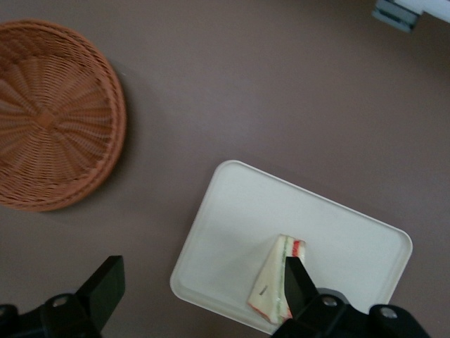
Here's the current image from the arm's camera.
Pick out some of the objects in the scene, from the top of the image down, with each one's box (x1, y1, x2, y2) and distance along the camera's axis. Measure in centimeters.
brown wicker basket: [0, 20, 126, 211]; 45.4 cm
white rectangular tray: [170, 161, 412, 333]; 48.3 cm

